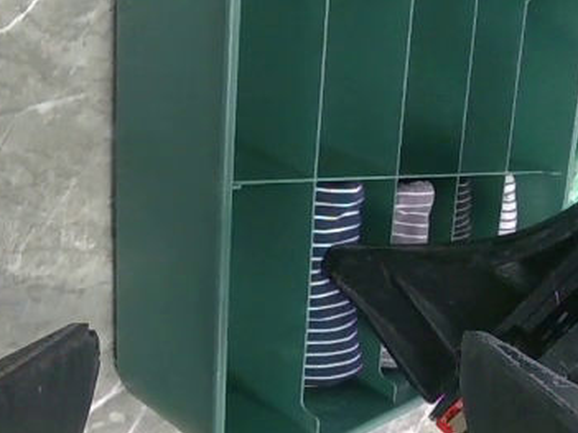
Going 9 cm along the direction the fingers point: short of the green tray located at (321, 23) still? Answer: yes
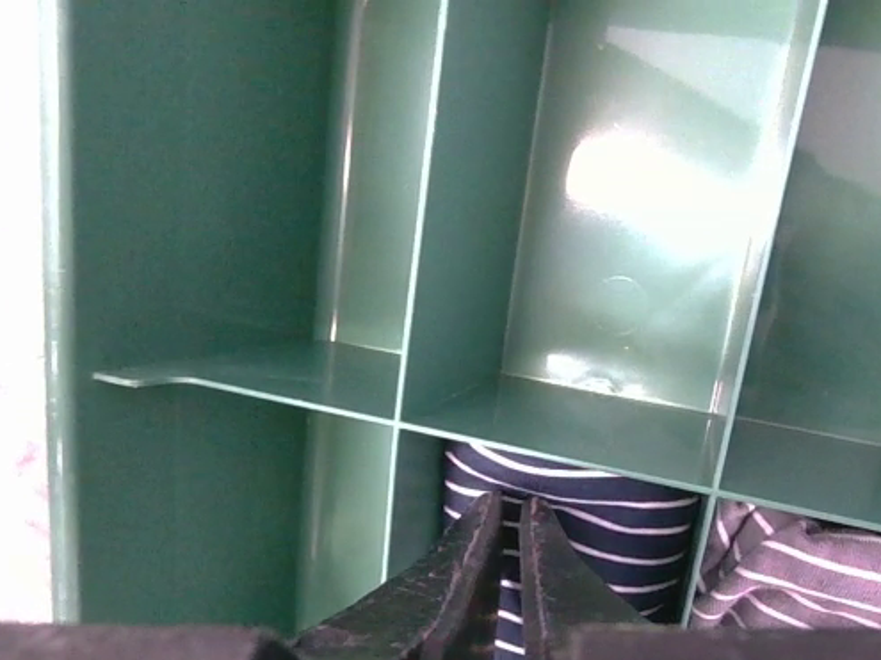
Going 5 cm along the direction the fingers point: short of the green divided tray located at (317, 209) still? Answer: yes
